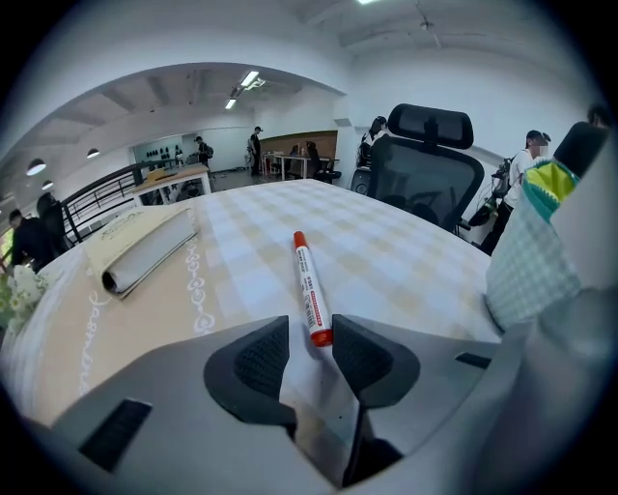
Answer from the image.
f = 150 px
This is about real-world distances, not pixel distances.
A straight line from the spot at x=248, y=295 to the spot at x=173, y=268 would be 11.9 cm long.
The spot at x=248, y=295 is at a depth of 13.0 cm.
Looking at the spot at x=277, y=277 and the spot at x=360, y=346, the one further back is the spot at x=277, y=277.
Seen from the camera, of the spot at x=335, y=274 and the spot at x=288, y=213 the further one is the spot at x=288, y=213.
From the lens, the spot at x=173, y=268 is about 14.7 cm away.
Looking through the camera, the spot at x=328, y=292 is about 13.8 cm away.
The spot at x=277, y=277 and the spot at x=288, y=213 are 17.2 cm apart.
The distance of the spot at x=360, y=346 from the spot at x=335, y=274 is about 9.8 cm.
